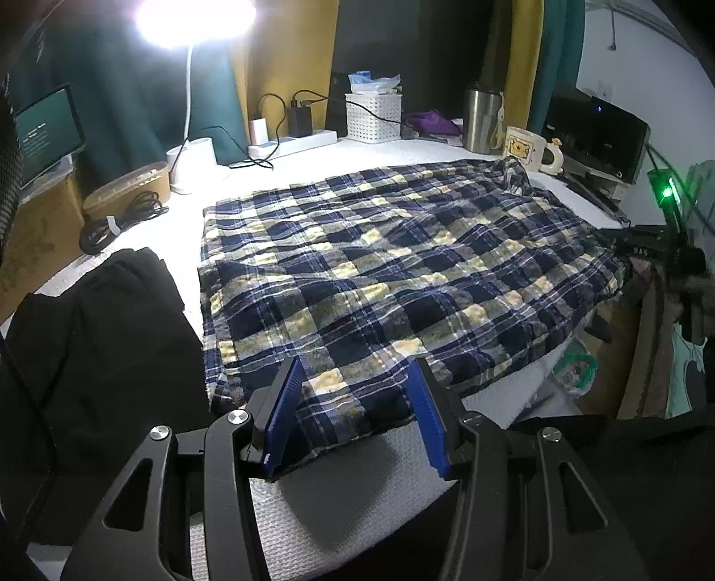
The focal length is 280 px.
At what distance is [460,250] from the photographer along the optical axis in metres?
0.206

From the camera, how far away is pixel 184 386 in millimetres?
138

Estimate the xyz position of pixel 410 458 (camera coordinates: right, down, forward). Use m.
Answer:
(0.030, 0.086, 0.125)

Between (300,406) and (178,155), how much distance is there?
0.456 m

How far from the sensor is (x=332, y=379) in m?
0.129

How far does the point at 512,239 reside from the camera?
20.7cm

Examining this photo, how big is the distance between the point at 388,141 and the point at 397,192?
30.5cm

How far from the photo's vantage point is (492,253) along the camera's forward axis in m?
0.202

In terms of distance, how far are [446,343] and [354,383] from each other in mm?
55

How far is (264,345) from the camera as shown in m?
0.140

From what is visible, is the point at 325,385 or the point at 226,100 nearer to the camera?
the point at 325,385

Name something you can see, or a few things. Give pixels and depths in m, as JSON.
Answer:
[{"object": "table", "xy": [357, 491], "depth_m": 0.112}]

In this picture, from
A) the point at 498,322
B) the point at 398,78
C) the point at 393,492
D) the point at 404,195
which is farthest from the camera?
the point at 398,78

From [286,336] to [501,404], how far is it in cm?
13.7

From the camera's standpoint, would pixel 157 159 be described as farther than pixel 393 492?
Yes

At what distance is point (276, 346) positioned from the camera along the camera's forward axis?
0.140 meters

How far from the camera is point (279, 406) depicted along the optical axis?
0.084 metres

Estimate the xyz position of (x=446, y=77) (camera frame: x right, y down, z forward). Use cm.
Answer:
(27.8, -66.4, 60.7)
